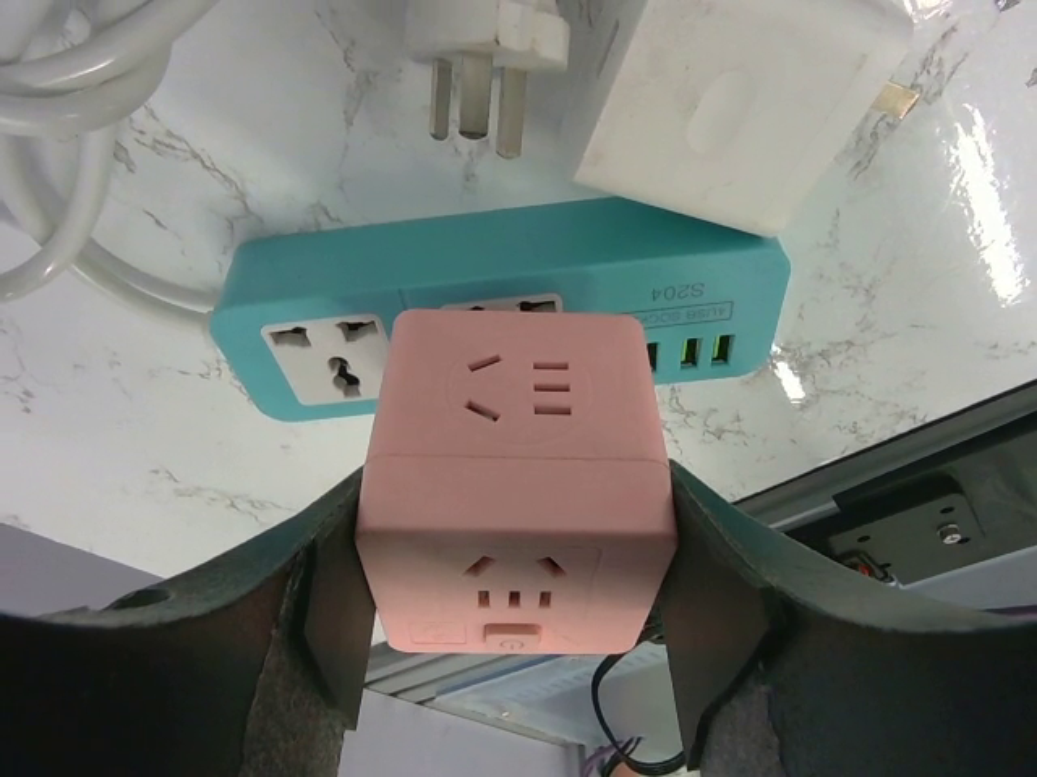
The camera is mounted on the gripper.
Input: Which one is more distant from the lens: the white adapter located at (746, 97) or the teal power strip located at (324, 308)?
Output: The teal power strip, I'd say.
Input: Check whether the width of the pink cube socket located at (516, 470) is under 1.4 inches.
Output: no
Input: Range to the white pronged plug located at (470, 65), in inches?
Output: The camera is 5.0 inches from the white pronged plug located at (470, 65).
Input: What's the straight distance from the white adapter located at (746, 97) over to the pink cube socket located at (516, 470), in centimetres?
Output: The distance is about 9.0 centimetres.
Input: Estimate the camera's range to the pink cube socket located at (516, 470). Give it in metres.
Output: Around 0.118 metres.
